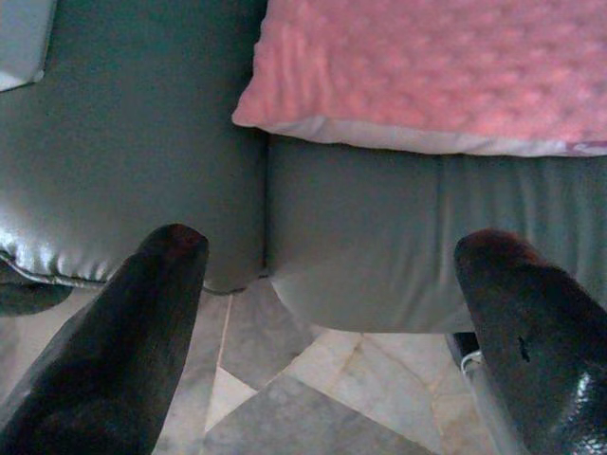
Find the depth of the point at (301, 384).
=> Maybe 29.5 in.
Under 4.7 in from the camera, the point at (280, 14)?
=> No.
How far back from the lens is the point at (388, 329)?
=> Somewhere near 13.5 in.
